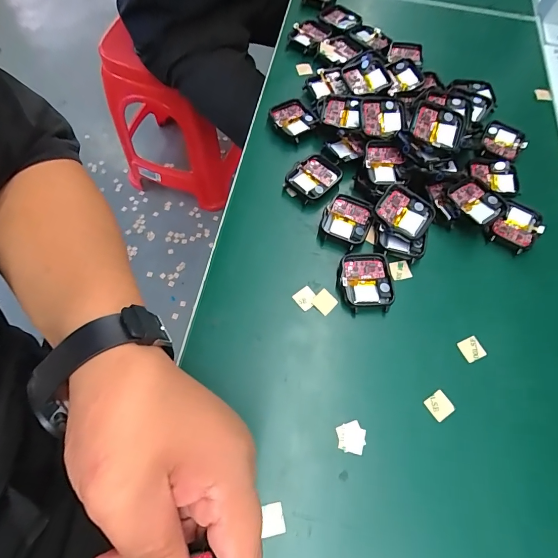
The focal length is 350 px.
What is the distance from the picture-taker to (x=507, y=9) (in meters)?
0.442

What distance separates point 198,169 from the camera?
1.020m

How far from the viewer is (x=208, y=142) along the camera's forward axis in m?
0.941

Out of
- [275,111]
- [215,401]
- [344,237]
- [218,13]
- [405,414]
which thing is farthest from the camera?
[218,13]

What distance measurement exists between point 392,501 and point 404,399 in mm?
61

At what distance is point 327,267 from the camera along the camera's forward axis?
0.277 m

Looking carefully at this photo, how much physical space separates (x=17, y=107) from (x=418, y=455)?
0.355 m

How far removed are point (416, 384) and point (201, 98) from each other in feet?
2.065

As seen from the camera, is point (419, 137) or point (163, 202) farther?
point (163, 202)

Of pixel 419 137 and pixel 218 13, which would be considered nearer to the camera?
pixel 419 137

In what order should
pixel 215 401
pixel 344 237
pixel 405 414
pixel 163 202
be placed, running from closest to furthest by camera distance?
pixel 215 401
pixel 405 414
pixel 344 237
pixel 163 202

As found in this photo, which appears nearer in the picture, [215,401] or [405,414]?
[215,401]

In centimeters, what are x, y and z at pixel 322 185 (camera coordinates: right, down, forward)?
(3.7, -8.0, 30.1)

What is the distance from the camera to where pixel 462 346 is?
0.834 ft

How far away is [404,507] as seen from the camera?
0.690 ft

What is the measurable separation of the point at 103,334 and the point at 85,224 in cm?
10.7

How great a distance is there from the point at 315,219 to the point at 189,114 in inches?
27.52

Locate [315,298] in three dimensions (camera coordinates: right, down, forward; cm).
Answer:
(2.7, 1.4, 26.3)

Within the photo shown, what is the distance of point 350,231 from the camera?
0.925 ft

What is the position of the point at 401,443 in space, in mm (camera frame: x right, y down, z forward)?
(78, 105, 225)

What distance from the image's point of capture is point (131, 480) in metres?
0.142

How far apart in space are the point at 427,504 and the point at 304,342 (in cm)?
12.2

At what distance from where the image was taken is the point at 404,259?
27.6 cm
